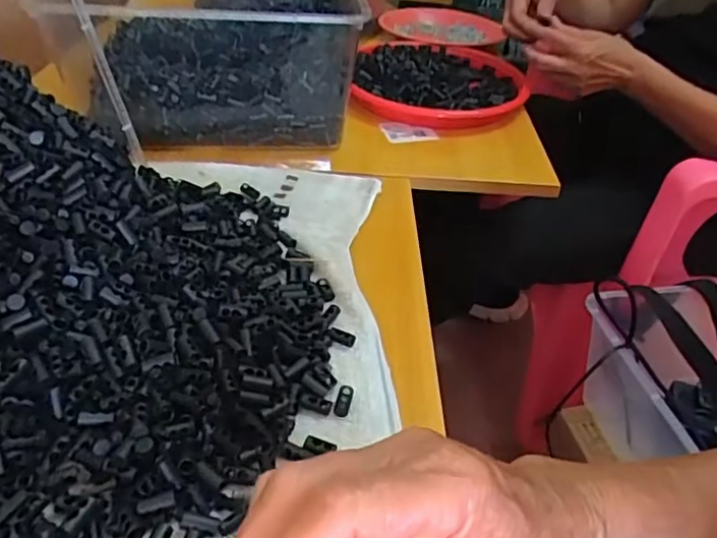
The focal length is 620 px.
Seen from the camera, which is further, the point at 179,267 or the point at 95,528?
the point at 179,267

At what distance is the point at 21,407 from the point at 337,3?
567mm

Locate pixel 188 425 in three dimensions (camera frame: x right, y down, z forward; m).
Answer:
(-0.091, 0.084, 0.349)

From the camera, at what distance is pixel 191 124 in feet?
2.015

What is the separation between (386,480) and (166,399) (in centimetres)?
19.1

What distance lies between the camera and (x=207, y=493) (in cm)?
33.8

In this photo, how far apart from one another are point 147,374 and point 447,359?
2.456ft

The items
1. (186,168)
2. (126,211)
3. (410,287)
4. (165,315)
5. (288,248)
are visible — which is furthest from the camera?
(410,287)

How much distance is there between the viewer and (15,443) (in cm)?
34.1

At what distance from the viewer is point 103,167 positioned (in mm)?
464

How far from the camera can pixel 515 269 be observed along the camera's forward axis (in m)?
0.746

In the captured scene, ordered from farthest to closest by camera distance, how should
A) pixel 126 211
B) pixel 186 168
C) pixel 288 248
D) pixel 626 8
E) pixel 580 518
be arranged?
pixel 626 8 → pixel 186 168 → pixel 288 248 → pixel 126 211 → pixel 580 518

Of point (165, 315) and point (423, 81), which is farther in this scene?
point (423, 81)

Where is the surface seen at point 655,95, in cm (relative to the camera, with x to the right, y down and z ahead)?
(36.7, -21.5, 73.0)

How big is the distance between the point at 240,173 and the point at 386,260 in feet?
0.645

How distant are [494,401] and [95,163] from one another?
80.4 cm

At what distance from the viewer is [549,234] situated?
752 millimetres

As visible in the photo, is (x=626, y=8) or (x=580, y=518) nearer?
(x=580, y=518)

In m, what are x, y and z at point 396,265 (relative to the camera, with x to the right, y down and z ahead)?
(0.044, -0.004, 0.706)

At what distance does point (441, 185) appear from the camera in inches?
24.50

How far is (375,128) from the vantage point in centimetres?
70.1

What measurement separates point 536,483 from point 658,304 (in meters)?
0.528

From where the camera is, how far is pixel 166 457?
334mm
